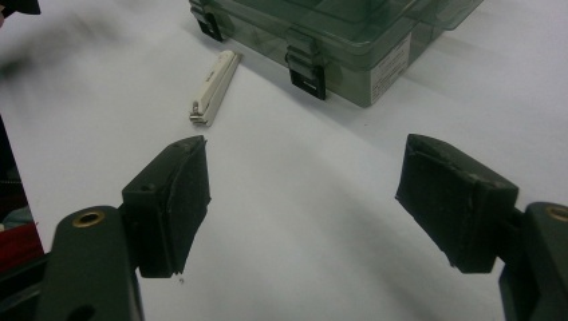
The camera is separated from the box near (348,40) by 13.8 cm.
Measured in 3D, the distance from the box near (348,40) to the point at (54,39) is 38.6 cm.
The distance of the point at (348,114) from the point at (419,234) is about 7.8 cm.
When the point at (97,50) and the point at (419,234) are compared by camera distance, the farther is the point at (97,50).
The point at (344,300) lies at roughly 12.1 cm from the camera.
